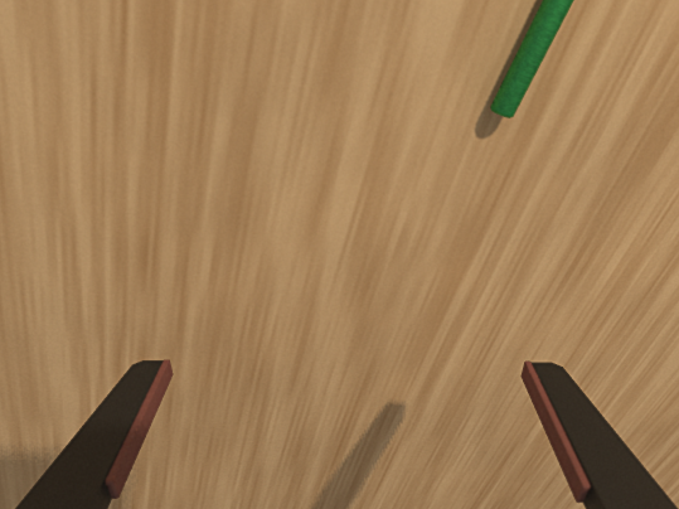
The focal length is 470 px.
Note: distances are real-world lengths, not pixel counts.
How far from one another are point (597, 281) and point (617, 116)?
5.0 centimetres

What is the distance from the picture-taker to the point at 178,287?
4.68 inches

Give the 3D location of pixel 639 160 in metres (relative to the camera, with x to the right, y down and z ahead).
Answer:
(0.076, -0.024, 0.118)

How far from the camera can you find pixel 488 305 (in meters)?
0.137

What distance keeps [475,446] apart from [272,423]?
7.6 centimetres

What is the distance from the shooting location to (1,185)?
99mm

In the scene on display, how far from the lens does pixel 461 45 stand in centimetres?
9.7

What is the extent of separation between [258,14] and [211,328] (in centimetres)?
7.9

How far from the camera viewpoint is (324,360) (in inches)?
5.50

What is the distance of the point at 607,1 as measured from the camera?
0.096m

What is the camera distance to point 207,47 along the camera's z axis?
0.090 m

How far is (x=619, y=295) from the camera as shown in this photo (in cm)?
14.2

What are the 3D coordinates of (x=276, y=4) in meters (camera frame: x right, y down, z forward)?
(-0.012, -0.048, 0.088)

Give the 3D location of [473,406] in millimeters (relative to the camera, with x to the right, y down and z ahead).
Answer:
(45, 52, 161)

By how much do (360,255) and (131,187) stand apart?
57 millimetres

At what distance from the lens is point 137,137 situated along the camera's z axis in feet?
0.320

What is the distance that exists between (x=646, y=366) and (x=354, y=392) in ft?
0.336
